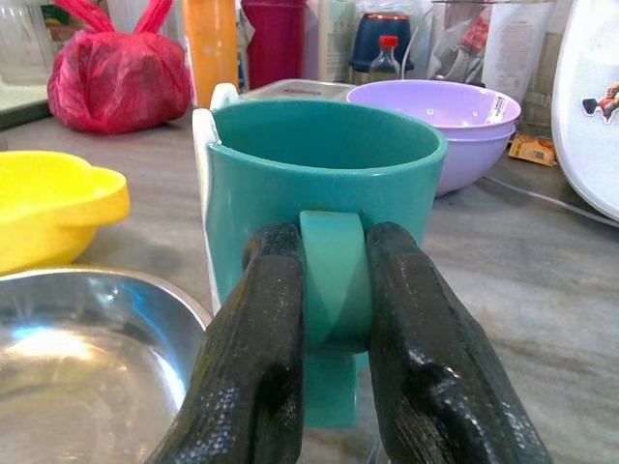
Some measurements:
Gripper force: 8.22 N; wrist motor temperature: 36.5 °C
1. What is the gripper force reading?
8.22 N
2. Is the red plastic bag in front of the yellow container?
No, the red bag is behind the yellow container.
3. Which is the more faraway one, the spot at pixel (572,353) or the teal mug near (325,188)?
Of the pair the spot at pixel (572,353) and the teal mug near (325,188), the one farther out is the spot at pixel (572,353).
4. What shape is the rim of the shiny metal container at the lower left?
Its rim is curved, like part of a circle.
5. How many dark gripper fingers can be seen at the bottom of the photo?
Two fingers.
